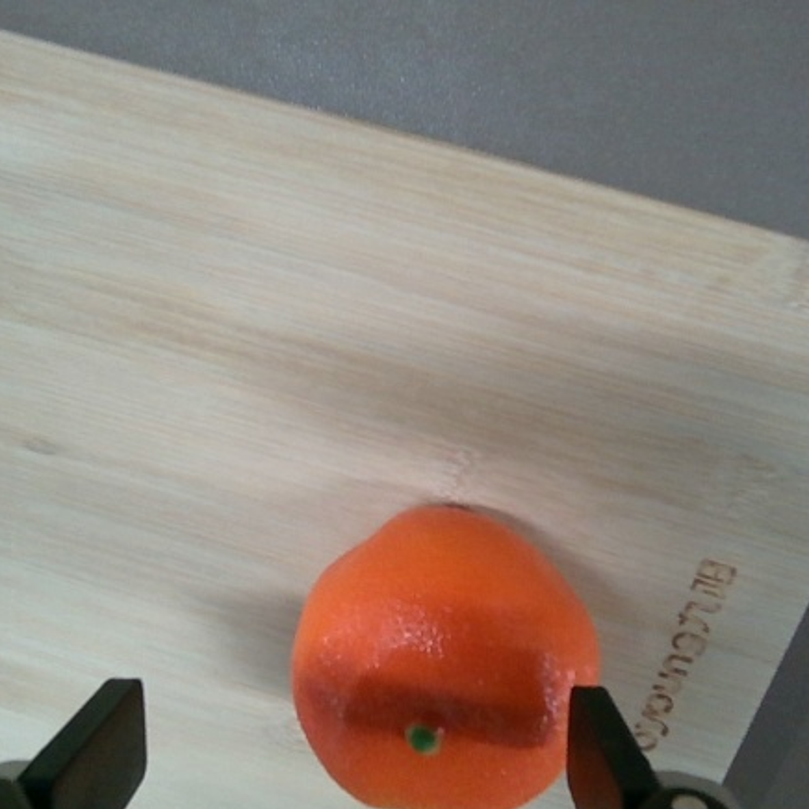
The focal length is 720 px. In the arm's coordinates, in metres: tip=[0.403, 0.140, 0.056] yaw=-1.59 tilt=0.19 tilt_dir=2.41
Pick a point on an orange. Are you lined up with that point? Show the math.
Orange: pixel (444, 644)
Going straight down, the gripper lands at: (357, 725)
Gap right in the picture ≈ 0.021 m
Gap up in the picture ≈ 0.021 m
Picture right, in the arm's axes = (cos(yaw), sin(yaw)) = (cos(-1.59), sin(-1.59)) = (-0.019, -1.000)
Picture up, in the arm's axes = (-sin(yaw), cos(yaw)) = (1.000, -0.019)
Move = gap right · picture right + gap up · picture up = 0.021 · (-0.019, -1.000) + 0.021 · (1.000, -0.019) = (0.021, -0.021) m
Goal = tip + move = (0.403, 0.140) + (0.021, -0.021) = (0.424, 0.119) m
Length of the move = √(0.021² + (-0.021)²) = 0.030 m
Lined up (within 0.02 m)? 0.030 ≥ 0.02, so no
